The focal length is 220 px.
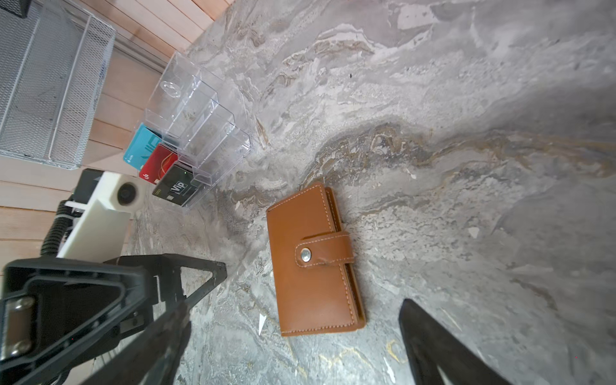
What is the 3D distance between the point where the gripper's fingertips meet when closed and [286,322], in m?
0.098

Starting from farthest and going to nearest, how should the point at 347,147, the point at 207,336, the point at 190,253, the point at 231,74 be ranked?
the point at 231,74, the point at 190,253, the point at 207,336, the point at 347,147

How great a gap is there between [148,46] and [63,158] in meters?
0.380

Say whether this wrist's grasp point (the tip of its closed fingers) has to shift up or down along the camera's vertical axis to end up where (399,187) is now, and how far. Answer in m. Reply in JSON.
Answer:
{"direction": "up", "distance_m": 0.051}

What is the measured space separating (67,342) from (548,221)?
0.264m

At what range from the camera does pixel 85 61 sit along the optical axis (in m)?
0.486

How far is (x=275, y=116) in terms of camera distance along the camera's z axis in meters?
0.269

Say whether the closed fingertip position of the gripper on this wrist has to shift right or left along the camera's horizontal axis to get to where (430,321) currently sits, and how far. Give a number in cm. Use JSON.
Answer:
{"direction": "right", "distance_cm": 5.1}

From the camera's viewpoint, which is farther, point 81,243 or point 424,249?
point 81,243

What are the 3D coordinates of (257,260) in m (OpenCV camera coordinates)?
(-0.040, 0.075, 0.241)

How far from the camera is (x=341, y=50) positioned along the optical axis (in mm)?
219

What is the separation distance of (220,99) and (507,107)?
0.368 m

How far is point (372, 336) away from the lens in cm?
15.1

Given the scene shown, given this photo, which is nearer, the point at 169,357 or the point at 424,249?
the point at 169,357

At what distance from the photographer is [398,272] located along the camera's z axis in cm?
14.8

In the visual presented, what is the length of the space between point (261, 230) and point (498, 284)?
197 mm

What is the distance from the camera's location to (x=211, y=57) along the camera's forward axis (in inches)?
17.37

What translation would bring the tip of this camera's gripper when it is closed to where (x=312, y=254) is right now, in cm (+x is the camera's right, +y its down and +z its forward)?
(1.6, -0.3, 7.3)

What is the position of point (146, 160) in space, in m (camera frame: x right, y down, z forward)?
(-0.223, -0.040, 0.330)

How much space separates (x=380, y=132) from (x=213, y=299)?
0.270 meters

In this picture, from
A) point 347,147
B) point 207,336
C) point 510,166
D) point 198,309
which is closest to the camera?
point 510,166

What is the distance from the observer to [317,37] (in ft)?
0.807

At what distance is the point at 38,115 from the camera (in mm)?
481

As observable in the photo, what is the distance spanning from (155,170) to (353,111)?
1.025ft

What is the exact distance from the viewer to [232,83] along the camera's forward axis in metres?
0.359

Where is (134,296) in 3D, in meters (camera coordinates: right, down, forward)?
(-0.094, 0.059, 0.127)

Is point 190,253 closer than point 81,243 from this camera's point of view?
No
